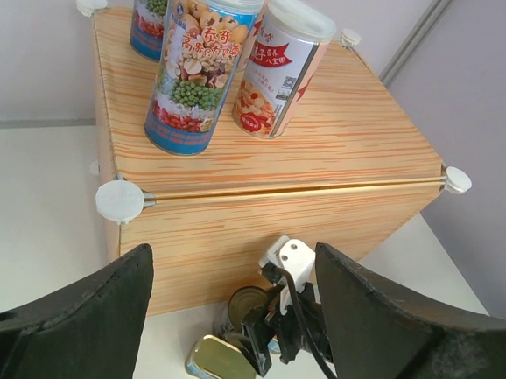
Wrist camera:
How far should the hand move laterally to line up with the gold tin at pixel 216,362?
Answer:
Centering the tool tip on the gold tin at pixel 216,362 calls for a sideways translation of 0.028 meters left.
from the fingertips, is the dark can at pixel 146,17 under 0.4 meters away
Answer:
yep
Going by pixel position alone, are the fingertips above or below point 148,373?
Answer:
The fingertips appear above point 148,373 in the shot.
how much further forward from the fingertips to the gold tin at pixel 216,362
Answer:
In the gripper's forward direction, the gap from the tips to the gold tin at pixel 216,362 measures 0.060 meters.
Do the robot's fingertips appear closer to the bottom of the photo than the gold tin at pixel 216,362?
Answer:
Nope.
